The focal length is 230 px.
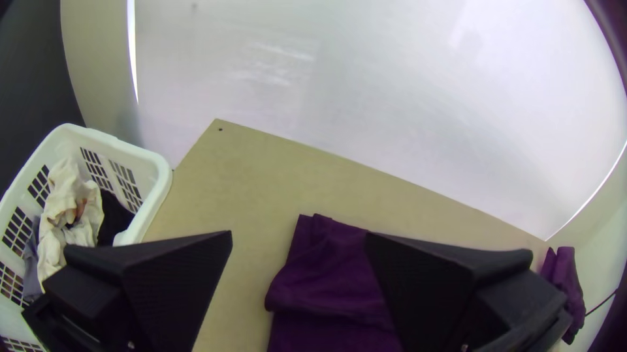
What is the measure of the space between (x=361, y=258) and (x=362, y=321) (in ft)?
0.246

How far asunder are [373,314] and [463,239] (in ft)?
0.873

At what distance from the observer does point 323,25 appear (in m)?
0.335

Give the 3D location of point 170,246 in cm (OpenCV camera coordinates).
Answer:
(-4.1, 2.1, 6.3)

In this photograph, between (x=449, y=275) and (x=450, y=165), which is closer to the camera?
(x=449, y=275)

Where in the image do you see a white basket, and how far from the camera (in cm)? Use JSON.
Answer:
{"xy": [153, 195], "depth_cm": 24.7}

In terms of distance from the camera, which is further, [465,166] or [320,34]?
[465,166]

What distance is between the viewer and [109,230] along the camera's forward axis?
377mm

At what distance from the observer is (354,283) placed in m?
0.222

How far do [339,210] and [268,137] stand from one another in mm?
174

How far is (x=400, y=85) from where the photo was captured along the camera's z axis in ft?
1.256

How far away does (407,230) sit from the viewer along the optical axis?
1.046ft

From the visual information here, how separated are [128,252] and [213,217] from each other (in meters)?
0.225

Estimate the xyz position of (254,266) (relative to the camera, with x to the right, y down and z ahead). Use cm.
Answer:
(-4.9, 9.8, 23.9)

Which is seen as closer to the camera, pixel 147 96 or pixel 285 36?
pixel 285 36

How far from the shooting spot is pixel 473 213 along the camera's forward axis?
1.274 ft

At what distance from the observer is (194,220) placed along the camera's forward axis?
256 mm

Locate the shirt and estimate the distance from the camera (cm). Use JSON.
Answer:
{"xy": [333, 279], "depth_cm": 22.5}

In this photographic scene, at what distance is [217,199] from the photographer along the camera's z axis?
0.928ft
